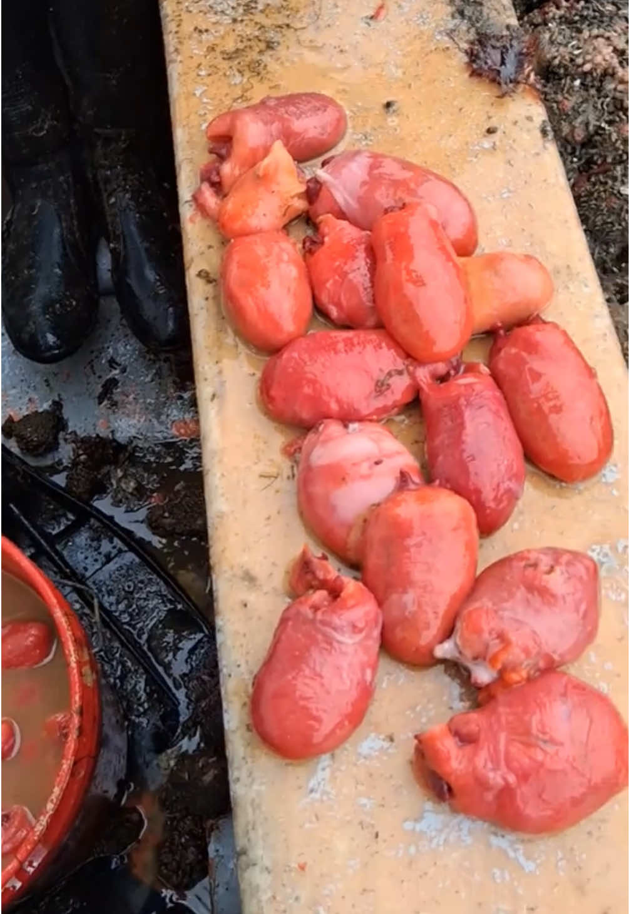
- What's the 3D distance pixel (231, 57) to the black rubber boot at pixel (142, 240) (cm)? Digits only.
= 27.4
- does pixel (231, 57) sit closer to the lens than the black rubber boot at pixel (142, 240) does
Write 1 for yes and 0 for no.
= 1
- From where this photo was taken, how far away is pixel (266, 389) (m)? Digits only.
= 1.120
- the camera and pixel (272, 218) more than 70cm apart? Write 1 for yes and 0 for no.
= 1
